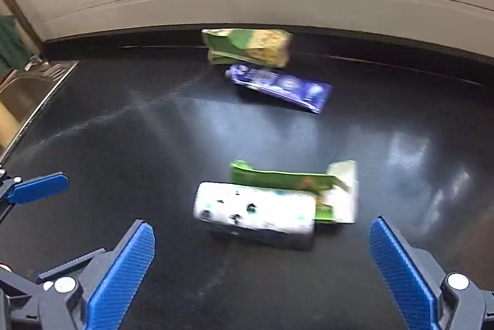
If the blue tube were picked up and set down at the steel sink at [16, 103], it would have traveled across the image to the left.
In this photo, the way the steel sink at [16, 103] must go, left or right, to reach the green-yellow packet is right.
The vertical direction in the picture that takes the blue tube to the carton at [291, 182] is down.
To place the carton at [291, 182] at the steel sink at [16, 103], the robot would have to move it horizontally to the left in the image.
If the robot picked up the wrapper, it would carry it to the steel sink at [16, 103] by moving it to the left in the frame.
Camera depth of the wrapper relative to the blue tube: closer.
